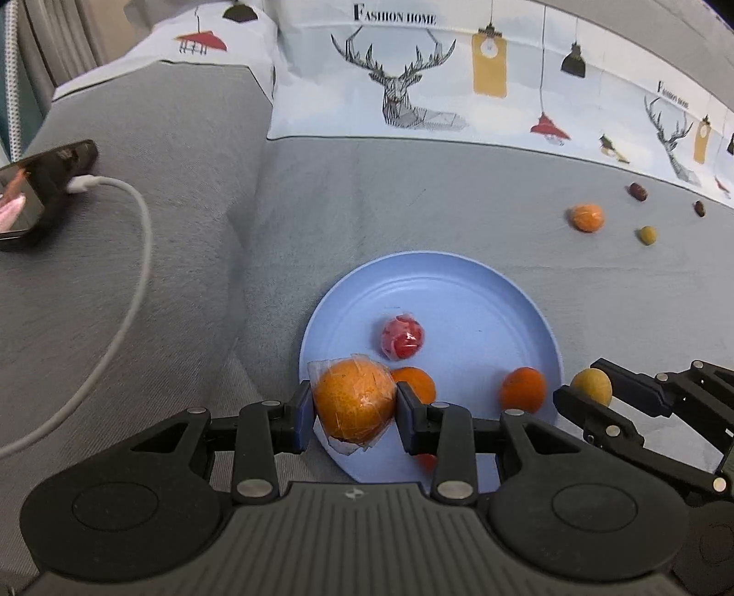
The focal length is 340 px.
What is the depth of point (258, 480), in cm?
6.3
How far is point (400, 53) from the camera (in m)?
0.414
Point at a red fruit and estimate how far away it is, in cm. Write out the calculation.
Pixel: (403, 333)
Endpoints: (385, 354), (417, 322)
Apparent size = sqrt((417 - 385)^2 + (354 - 322)^2) = 45 px
True size: about 3.2 cm
Distance from the camera = focal length * true size / apparent size = 340 * 3.2 / 45 = 24.2 cm
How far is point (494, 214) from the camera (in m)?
0.342
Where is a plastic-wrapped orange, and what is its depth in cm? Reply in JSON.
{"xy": [587, 218], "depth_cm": 32.4}
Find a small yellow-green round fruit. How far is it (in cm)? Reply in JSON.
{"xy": [590, 381], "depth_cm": 15.1}
